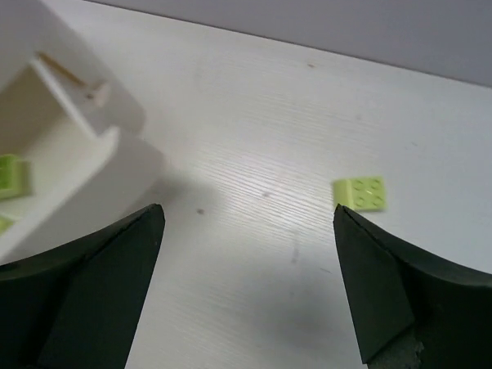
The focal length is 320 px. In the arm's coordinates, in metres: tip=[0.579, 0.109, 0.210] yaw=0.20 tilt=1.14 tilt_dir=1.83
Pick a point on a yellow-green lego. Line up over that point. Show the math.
Yellow-green lego: pixel (362, 193)
Where the gripper would land: (280, 239)
Gap right in the image ≈ 0.082 m
Gap up in the image ≈ 0.043 m
Image right, in the arm's axes = (cos(yaw), sin(yaw)) = (cos(0.20), sin(0.20)) = (0.980, 0.199)
Image up, in the arm's axes = (-sin(yaw), cos(yaw)) = (-0.199, 0.980)
Move = gap right * image right + gap up * image up = 0.082 * (0.980, 0.199) + 0.043 * (-0.199, 0.980) = (0.072, 0.058) m
Goal = tip + move = (0.579, 0.109) + (0.072, 0.058) = (0.651, 0.167) m
Length of the move = sqrt(0.072^2 + 0.058^2) = 0.092 m
Lined up already (within 0.02 m)? 0.092 >= 0.02, so no
